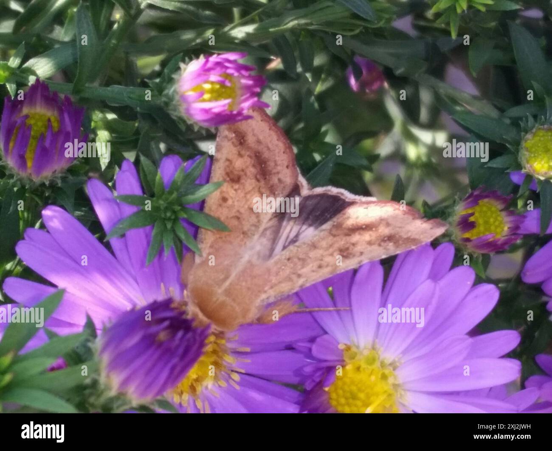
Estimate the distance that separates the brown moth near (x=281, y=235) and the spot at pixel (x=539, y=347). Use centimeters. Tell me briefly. Roughly 3.7 cm in a straight line.
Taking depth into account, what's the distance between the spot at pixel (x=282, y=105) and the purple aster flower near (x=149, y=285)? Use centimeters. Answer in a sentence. That's roughly 2.8 cm.
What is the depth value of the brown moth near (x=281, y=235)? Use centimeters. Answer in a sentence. That's 9.6 cm.
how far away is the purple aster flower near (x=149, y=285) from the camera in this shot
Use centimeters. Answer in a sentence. I'd estimate 10.1 cm.
